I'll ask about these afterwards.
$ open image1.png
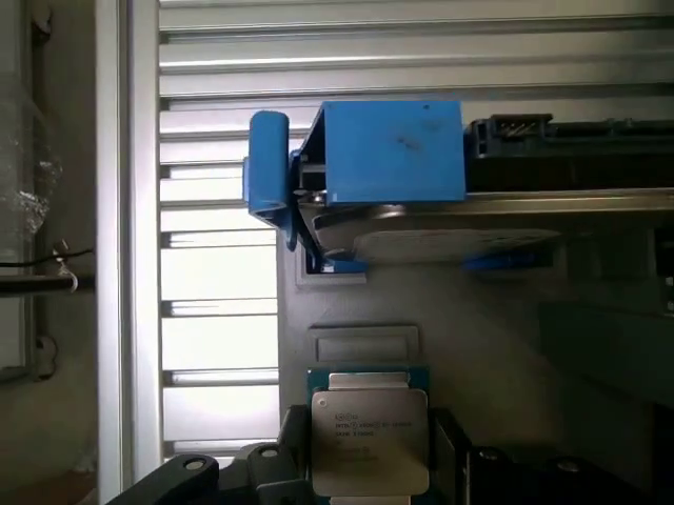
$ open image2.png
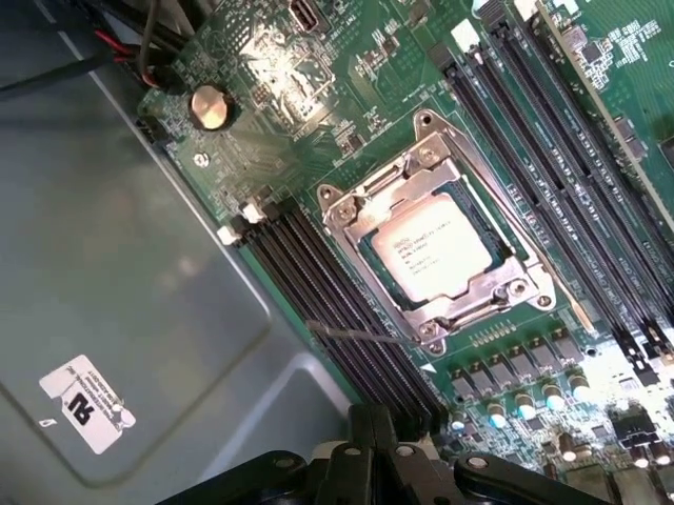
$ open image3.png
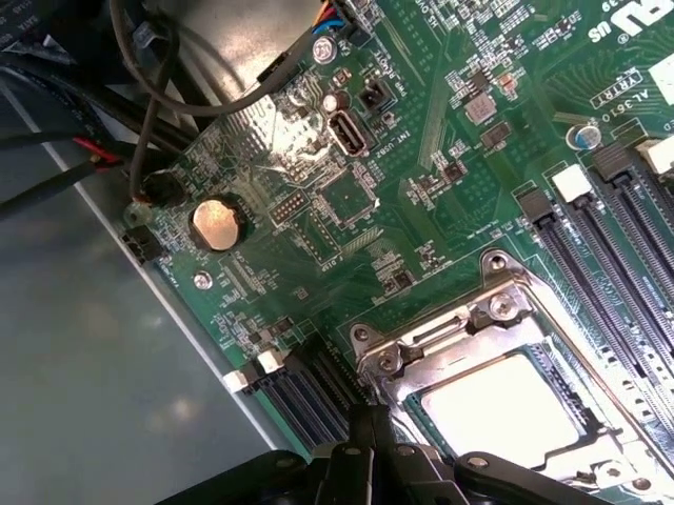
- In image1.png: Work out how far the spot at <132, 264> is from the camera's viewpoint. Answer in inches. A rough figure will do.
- 9 inches
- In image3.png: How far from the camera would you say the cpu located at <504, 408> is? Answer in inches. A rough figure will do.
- 6 inches
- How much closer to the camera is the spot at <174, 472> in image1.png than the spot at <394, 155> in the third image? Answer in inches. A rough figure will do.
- 2 inches
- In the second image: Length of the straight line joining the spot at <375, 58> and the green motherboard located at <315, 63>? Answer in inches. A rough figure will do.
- 1 inch
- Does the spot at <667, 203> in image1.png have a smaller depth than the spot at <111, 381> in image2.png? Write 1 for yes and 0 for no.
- 1
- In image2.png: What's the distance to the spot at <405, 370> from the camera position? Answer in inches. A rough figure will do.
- 9 inches
